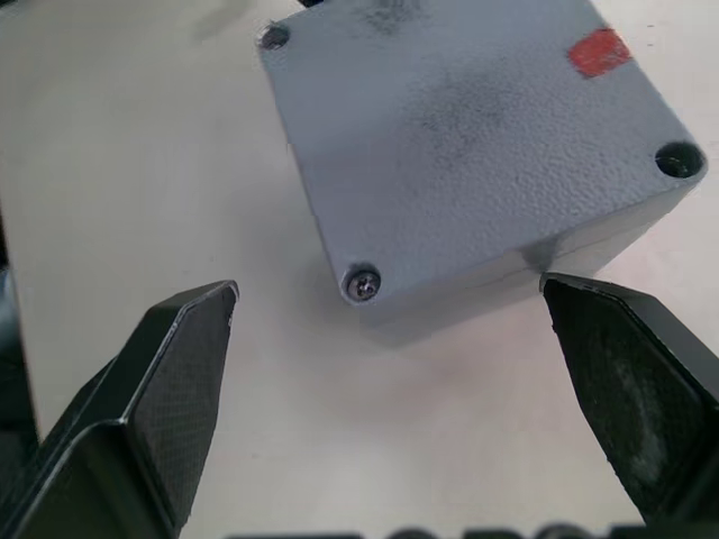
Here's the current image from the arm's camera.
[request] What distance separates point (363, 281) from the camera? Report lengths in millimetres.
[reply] approx. 93 millimeters
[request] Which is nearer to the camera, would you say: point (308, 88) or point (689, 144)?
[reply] point (689, 144)
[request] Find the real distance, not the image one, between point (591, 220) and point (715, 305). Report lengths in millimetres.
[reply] approx. 89 millimeters
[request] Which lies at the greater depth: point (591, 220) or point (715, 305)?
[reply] point (715, 305)
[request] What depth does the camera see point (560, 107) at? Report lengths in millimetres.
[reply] approx. 94 millimeters
